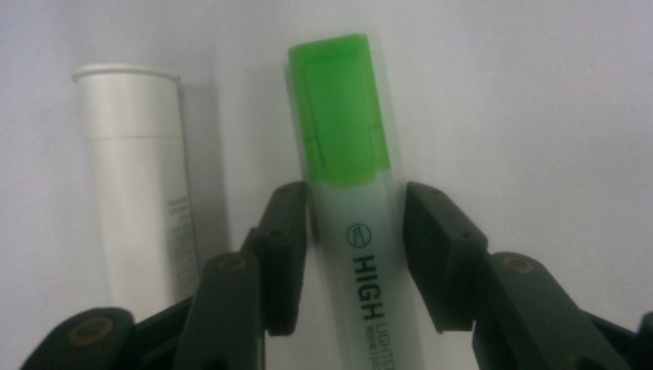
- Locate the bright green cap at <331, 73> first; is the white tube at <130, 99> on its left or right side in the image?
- Left.
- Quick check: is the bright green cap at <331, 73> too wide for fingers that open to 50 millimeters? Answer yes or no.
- No.
